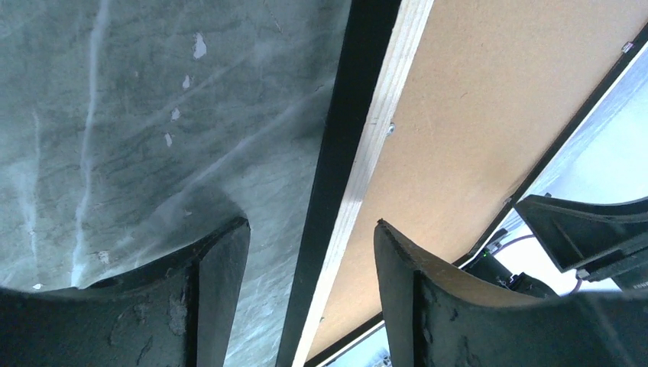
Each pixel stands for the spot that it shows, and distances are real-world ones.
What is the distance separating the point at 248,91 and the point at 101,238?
0.07 metres

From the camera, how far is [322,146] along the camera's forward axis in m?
0.15

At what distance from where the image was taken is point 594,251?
313mm

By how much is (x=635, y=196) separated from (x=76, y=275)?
0.82 metres

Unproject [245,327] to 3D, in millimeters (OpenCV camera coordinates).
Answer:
(-54, 99, 228)

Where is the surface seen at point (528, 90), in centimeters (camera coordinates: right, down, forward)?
(15.3, -7.1, 24.3)

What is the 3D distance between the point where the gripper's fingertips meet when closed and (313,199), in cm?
2.3

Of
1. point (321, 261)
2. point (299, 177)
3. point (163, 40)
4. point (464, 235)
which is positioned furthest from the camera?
point (464, 235)

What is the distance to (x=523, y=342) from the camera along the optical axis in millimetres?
44

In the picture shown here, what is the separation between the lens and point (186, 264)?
0.292ft

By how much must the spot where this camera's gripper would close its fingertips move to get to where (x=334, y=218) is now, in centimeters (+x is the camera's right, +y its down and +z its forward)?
(1.2, -0.1, 1.8)

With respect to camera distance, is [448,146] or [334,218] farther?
[448,146]

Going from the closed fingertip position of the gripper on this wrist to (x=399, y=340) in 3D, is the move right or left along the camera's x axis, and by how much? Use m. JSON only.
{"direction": "right", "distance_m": 0.029}

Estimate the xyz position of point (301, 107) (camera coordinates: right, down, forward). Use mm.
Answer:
(-8, -30, 126)

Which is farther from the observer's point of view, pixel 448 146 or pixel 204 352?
pixel 448 146

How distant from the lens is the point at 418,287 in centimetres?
8.0

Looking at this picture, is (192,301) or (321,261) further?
(321,261)

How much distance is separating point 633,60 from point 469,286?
39.6 centimetres

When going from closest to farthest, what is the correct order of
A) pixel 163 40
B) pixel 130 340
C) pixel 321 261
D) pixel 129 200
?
pixel 130 340 < pixel 163 40 < pixel 129 200 < pixel 321 261

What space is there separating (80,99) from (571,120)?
0.46m

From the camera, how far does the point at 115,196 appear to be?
105mm

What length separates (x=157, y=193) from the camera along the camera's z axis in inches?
4.47

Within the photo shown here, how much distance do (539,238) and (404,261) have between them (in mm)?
323

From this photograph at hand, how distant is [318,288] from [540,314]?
17.9cm

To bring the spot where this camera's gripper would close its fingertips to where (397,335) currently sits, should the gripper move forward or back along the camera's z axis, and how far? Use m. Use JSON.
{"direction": "back", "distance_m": 0.049}

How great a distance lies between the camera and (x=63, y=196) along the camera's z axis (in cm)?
9.5

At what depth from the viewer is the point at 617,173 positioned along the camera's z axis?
2.015 ft
